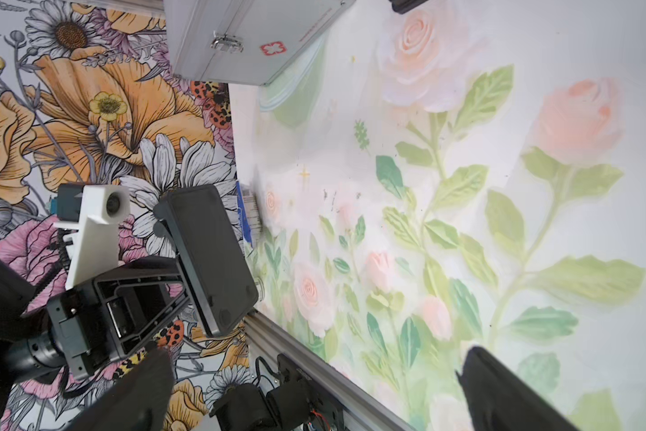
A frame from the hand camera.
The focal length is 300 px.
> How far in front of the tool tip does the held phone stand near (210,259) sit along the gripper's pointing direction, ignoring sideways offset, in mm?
~128 mm
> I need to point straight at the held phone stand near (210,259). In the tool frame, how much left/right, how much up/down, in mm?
left: 87 mm and down: 69 mm
